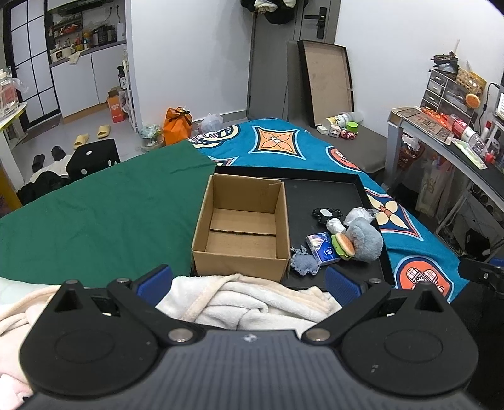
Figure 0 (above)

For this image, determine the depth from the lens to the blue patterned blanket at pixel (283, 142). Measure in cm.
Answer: 79.5 centimetres
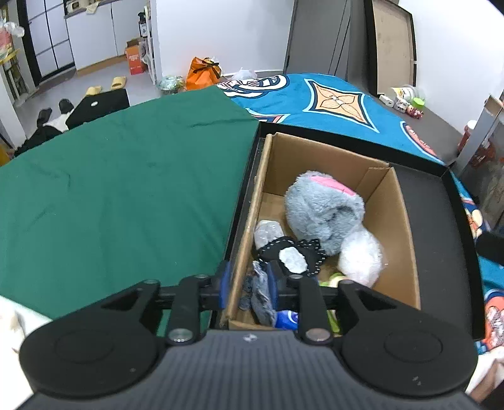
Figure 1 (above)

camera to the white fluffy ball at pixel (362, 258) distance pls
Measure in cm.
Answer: 20.7 centimetres
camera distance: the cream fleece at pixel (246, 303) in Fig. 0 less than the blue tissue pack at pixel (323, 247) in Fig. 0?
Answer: Yes
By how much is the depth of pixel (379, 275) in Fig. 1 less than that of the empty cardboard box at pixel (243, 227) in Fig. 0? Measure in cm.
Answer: 29.5 centimetres
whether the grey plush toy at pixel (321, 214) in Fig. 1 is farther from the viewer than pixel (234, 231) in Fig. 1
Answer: No
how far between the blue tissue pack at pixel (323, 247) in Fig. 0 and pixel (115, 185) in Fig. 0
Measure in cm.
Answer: 58.6 centimetres
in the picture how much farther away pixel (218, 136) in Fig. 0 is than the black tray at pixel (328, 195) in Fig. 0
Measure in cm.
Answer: 20.3 centimetres
